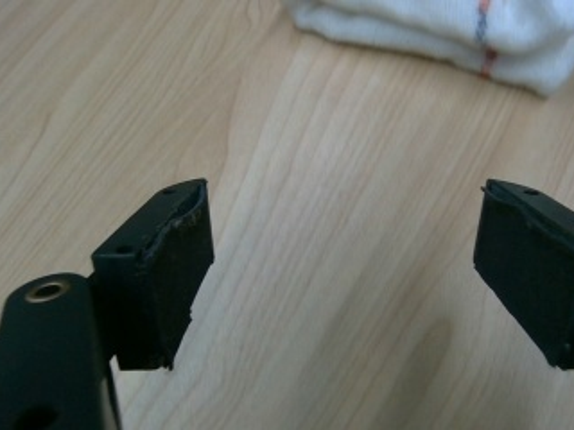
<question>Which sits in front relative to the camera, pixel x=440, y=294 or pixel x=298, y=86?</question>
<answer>pixel x=440, y=294</answer>
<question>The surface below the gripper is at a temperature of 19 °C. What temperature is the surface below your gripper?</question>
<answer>19 °C</answer>
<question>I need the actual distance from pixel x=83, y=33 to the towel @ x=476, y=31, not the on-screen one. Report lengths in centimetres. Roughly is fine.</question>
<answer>approximately 23 centimeters</answer>
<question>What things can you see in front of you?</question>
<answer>I can see a folded cloth on a wood-grain surface, along with the black jaws of my gripper.</answer>
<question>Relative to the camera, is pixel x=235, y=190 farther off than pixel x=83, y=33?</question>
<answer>no</answer>
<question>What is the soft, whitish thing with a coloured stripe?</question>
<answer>A folded cloth or towel</answer>
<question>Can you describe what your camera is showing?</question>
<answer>My open black gripper jaws are over a light wood-grain surface, with part of a pale striped cloth lying at the top right.</answer>
